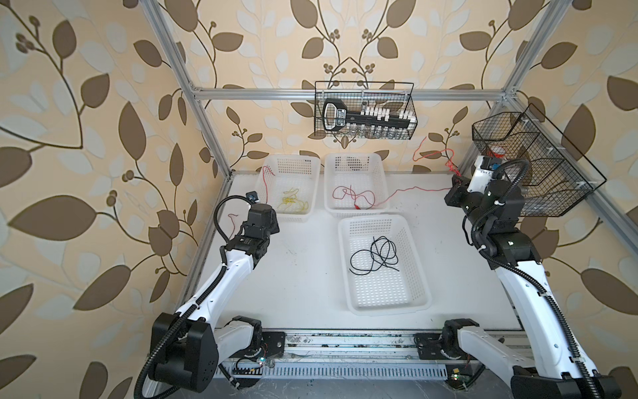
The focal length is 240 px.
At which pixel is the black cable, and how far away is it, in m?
(381, 253), 0.933 m
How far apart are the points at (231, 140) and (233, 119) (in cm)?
10.8
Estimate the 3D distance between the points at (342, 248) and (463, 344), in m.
0.426
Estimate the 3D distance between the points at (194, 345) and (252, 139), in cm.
88.3
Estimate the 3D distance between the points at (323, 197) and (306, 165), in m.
0.241
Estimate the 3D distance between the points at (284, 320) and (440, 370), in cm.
58.9
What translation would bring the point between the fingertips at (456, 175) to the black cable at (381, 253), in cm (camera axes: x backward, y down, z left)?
-24.5, 27.6, 15.5
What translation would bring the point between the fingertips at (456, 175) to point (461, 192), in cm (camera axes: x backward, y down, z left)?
8.8, 5.0, 3.2
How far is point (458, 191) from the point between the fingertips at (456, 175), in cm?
10.8
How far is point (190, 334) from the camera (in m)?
0.396
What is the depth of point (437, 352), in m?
0.736
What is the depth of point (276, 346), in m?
0.748
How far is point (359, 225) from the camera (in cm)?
95.1
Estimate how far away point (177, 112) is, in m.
0.889
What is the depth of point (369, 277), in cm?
88.9
